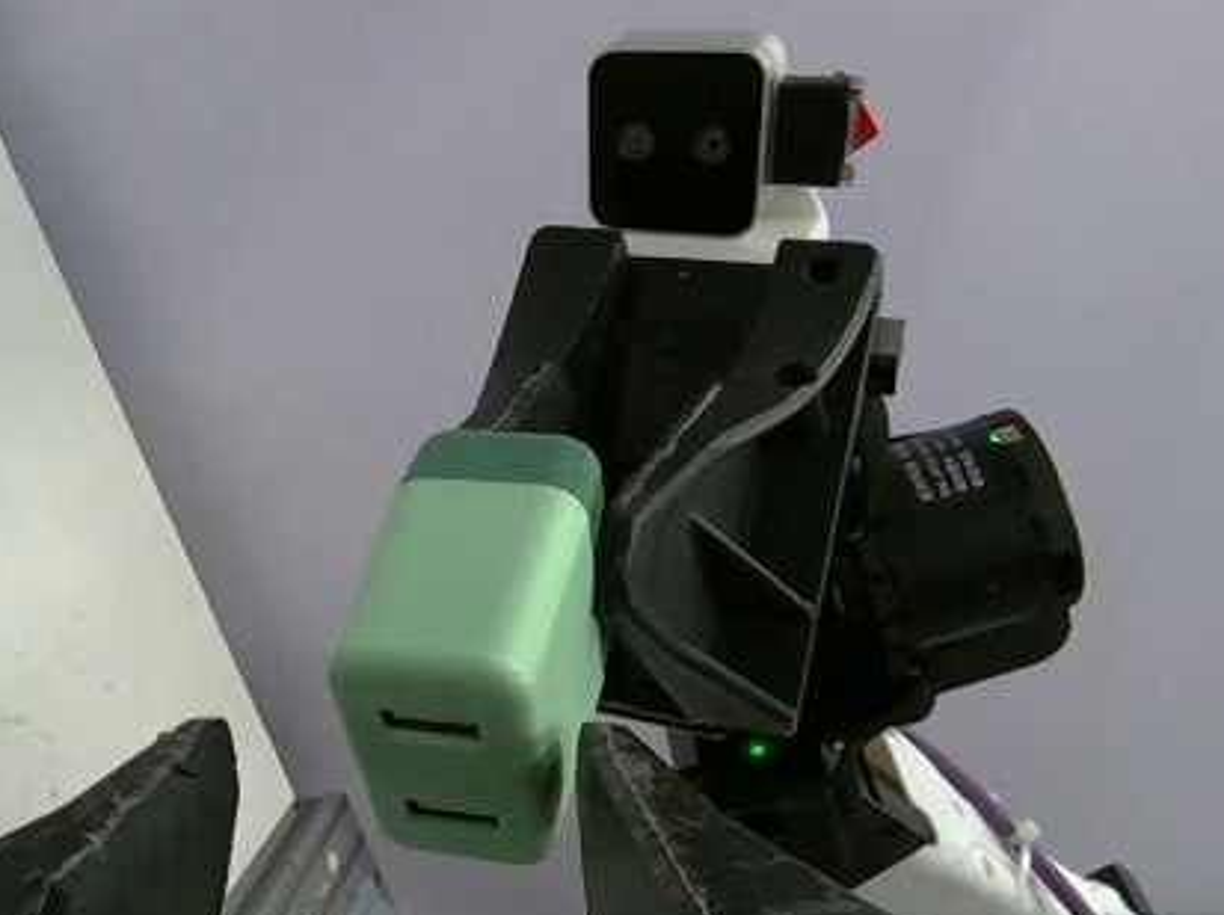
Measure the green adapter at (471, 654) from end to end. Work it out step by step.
True size: about 5.7 cm
Edges: (412, 848), (539, 437)
Size in the image = sqrt((539 - 412)^2 + (848 - 437)^2) = 430 px
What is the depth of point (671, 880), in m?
0.090
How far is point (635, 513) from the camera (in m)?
0.160
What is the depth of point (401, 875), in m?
0.817
